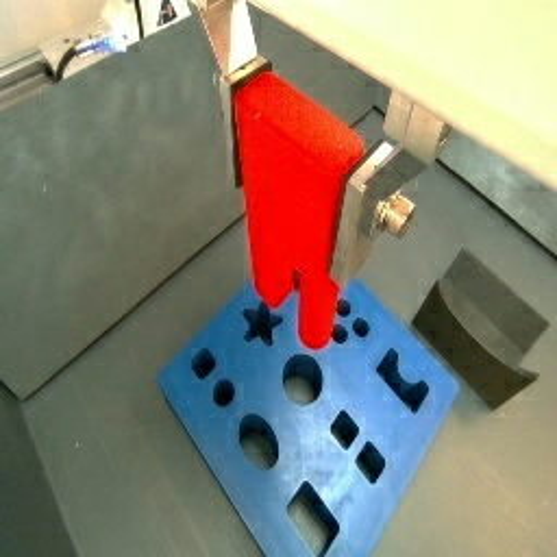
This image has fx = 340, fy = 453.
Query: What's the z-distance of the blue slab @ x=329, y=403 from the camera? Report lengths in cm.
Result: 35.0 centimetres
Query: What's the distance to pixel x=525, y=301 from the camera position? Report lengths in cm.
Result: 47.3 centimetres
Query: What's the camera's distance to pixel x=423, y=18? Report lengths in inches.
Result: 2.6 inches
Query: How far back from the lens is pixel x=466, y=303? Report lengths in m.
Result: 0.469 metres
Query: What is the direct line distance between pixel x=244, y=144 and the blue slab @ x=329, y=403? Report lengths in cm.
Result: 26.2 centimetres
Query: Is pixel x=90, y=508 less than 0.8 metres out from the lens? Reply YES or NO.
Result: YES
